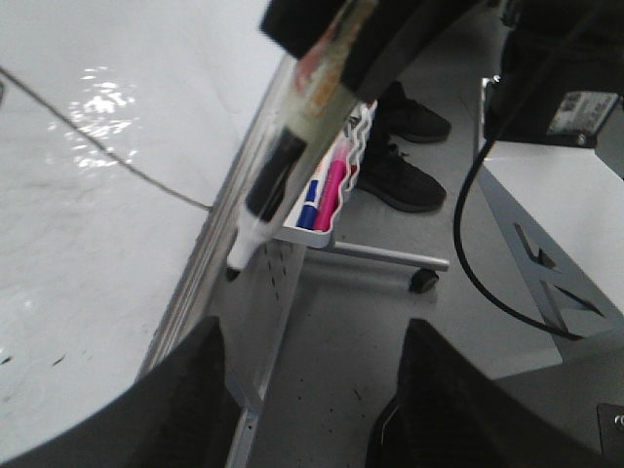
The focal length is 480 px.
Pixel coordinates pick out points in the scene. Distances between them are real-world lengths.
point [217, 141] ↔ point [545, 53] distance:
9.9 in.
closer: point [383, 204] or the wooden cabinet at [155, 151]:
Wooden cabinet not found.
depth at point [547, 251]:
16.5 in.
